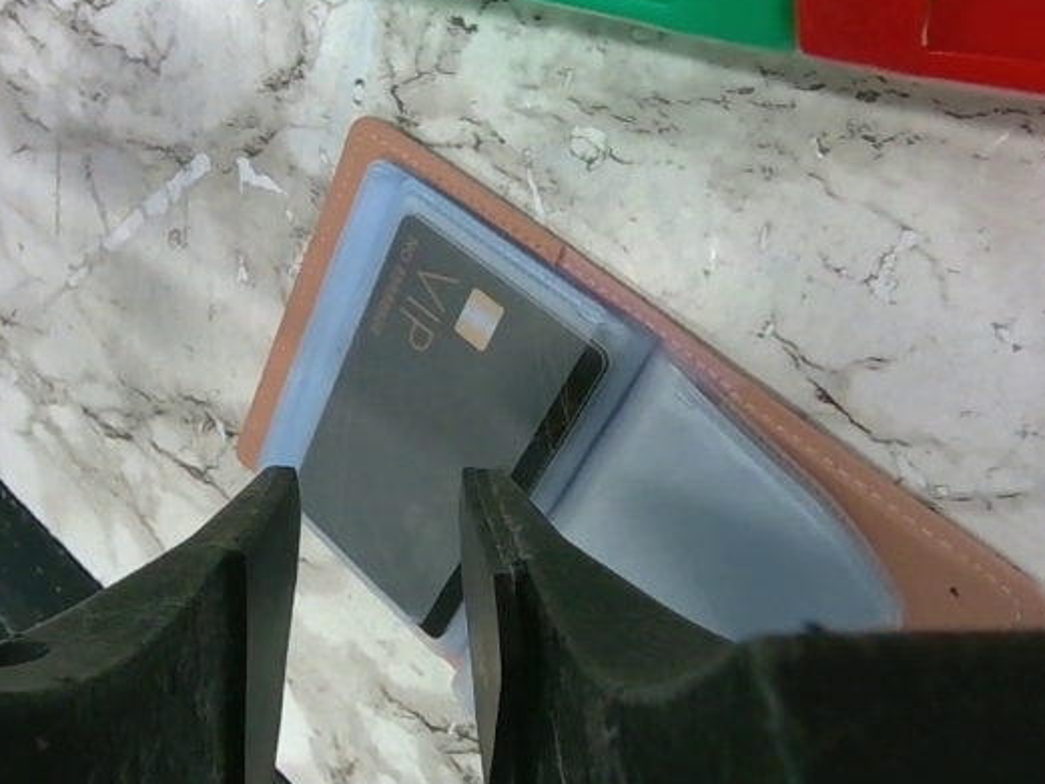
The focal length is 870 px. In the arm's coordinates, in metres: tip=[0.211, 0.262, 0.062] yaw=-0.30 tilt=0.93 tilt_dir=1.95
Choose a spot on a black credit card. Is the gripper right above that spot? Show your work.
Black credit card: pixel (470, 371)
Where the gripper would land: (510, 436)
Offset right in the image ≈ -0.010 m
Offset up in the image ≈ 0.013 m
Image right, in the arm's axes = (cos(yaw), sin(yaw)) = (cos(-0.30), sin(-0.30)) = (0.955, -0.296)
Image up, in the arm's axes = (-sin(yaw), cos(yaw)) = (0.296, 0.955)
Move = offset right × image right + offset up × image up = -0.010 × (0.955, -0.296) + 0.013 × (0.296, 0.955) = (-0.006, 0.015) m
Target = tip + move = (0.211, 0.262) + (-0.006, 0.015) = (0.205, 0.277) m
Length of the move = √((-0.006)² + 0.015²) = 0.016 m
Lined up (within 0.02 m)? 0.016 < 0.02, so yes
